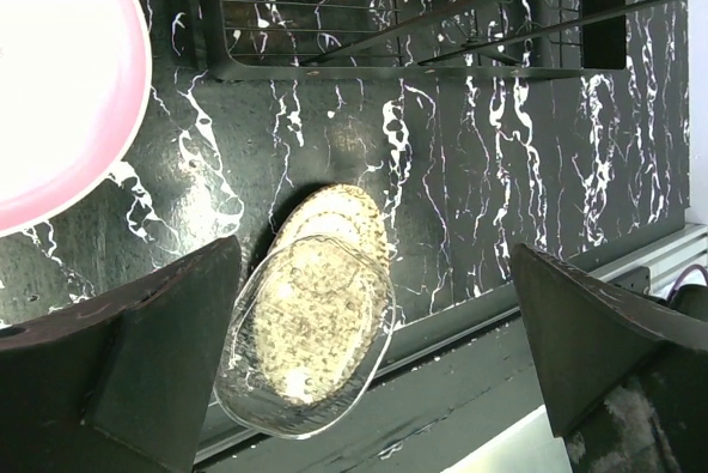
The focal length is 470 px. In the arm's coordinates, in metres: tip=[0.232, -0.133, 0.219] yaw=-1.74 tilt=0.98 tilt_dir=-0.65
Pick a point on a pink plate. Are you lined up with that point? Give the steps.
Pink plate: pixel (60, 78)
Where the gripper would land if it went straight down: (206, 207)
Offset right in the image ≈ -0.083 m
Offset up in the image ≈ 0.076 m
Image right, in the arm's axes = (cos(yaw), sin(yaw)) = (cos(-1.74), sin(-1.74)) = (-0.168, -0.986)
Image up, in the arm's axes = (-sin(yaw), cos(yaw)) = (0.986, -0.168)
Move = offset right × image right + offset up × image up = -0.083 × (-0.168, -0.986) + 0.076 × (0.986, -0.168) = (0.089, 0.069) m
New position = tip + move = (0.232, -0.133) + (0.089, 0.069) = (0.321, -0.064) m
Length of the move = √(0.089² + 0.069²) = 0.113 m
Lined up (within 0.02 m)? 0.113 ≥ 0.02, so no
